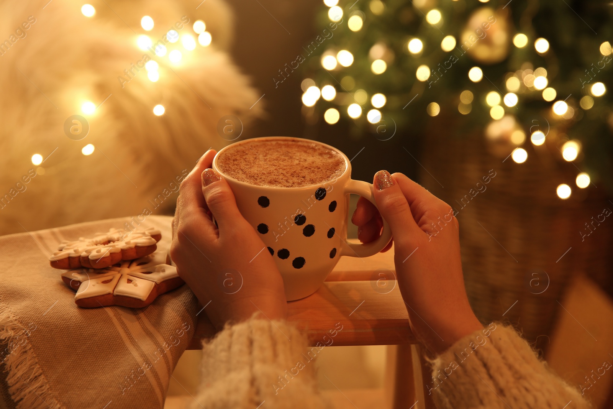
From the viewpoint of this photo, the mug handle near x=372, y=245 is 38.3 centimeters away.
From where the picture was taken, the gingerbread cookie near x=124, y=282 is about 36.1 centimeters away.
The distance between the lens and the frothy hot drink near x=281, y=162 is 38.7 centimeters.
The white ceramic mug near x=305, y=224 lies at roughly 34.8 centimeters from the camera.
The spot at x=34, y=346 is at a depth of 32.1 centimeters.
